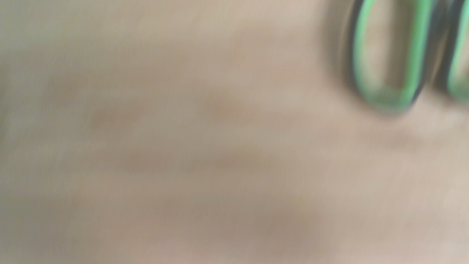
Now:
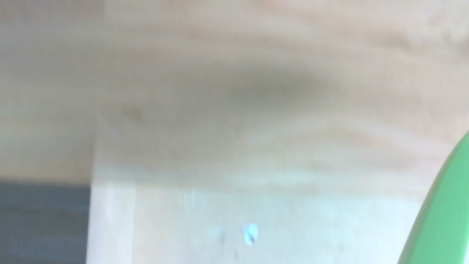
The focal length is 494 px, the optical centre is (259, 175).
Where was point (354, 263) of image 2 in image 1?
out of view
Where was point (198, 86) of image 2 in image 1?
[146, 251]
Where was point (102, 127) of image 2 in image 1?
out of view
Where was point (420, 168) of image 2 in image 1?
out of view
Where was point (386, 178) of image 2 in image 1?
out of view
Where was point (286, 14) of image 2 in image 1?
[252, 142]
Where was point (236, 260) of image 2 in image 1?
out of view
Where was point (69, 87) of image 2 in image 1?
out of view
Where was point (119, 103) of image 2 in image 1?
out of view
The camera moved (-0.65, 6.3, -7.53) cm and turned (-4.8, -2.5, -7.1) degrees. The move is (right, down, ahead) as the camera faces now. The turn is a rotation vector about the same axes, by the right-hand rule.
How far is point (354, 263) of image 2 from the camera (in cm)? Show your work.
In image 1: out of view, so can't triangulate
Estimated depth ≈ 48.4 cm
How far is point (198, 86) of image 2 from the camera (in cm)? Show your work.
In image 1: (146, 251)
Lens distortion: small
Corrected for the turn = (146, 251) rotated by (4.8, 2.5, 7.1) degrees = (163, 196)
Parallax in y = 196 − 86 = 110 px
Pixels from centre = 196 − 175 = 21 px
Depth = (focal length × move down − pixels from centre × move ahead) / parallax = (494 × 6.3 − 21 × (-7.53)) / 110 = (3112.2 − (-158.13)) / 110 = 3270.33 / 110 = 29.7 cm
